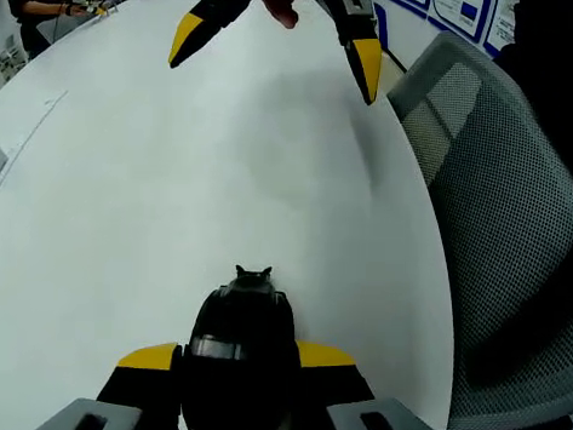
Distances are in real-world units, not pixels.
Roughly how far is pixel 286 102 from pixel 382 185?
0.518 ft

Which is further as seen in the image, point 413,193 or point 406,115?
point 406,115

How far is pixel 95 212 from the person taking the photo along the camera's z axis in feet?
0.649

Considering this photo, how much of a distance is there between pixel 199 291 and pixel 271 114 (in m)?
0.215

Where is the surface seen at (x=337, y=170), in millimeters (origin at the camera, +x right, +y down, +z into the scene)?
(52, -45, 252)

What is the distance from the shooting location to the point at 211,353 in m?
0.078

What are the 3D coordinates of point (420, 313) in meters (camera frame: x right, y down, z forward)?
(0.118, 0.080, 0.186)

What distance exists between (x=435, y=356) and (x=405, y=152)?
0.223 m

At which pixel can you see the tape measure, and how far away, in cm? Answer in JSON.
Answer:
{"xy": [242, 313], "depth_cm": 9.2}

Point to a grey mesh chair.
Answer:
(503, 235)

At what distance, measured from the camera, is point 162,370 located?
0.072 meters

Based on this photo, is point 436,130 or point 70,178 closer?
point 70,178

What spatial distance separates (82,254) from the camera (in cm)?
17.4

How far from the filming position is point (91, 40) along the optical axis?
20.18 inches

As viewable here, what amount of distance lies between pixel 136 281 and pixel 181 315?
0.047 m

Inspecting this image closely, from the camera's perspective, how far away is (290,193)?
231mm

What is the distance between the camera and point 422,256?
0.697 feet

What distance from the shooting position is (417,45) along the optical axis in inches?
71.86

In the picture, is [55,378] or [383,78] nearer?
[55,378]
